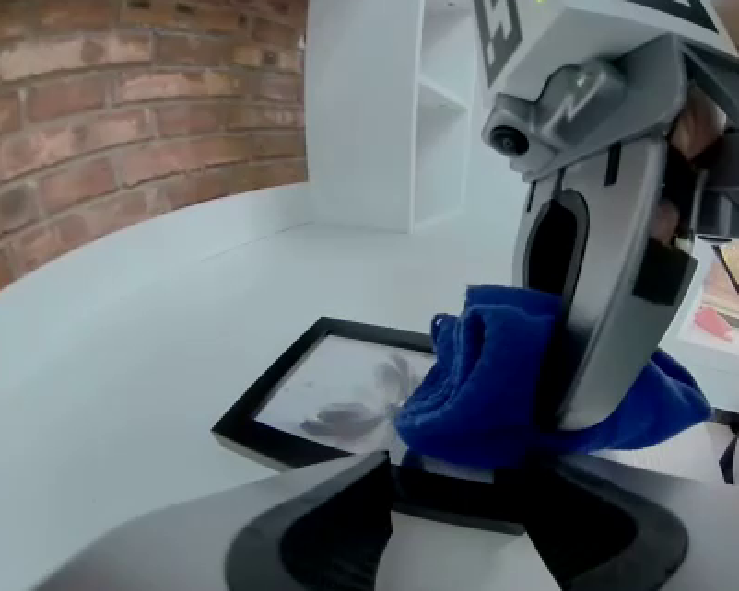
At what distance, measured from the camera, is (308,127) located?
0.507 metres

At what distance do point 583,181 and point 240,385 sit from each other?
0.221 meters

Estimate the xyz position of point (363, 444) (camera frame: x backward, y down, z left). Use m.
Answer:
(-0.122, 0.069, 0.005)

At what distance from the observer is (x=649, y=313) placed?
0.218 feet

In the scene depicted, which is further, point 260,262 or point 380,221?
point 380,221

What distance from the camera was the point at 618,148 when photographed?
7.1 cm

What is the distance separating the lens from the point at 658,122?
1.93 inches

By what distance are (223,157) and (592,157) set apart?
566 millimetres

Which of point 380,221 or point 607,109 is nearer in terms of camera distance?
point 607,109

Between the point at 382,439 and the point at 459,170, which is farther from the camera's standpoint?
the point at 459,170

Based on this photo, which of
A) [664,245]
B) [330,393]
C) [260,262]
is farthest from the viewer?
[260,262]

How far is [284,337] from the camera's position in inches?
8.78

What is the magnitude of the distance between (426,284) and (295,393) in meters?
0.177

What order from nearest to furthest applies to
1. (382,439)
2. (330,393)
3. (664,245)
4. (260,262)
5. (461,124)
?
1. (664,245)
2. (382,439)
3. (330,393)
4. (260,262)
5. (461,124)

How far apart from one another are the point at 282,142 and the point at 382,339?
557 mm

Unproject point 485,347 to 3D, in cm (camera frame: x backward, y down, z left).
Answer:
(-9.5, 1.9, -4.2)

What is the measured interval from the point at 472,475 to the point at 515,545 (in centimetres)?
3.4

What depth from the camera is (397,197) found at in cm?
46.0

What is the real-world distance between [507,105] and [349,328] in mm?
170

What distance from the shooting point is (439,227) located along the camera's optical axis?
50.4 centimetres

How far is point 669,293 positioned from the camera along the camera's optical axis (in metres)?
0.062

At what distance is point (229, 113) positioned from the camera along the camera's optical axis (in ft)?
1.519

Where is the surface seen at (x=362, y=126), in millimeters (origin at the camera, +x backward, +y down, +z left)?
(-443, -281, 24)
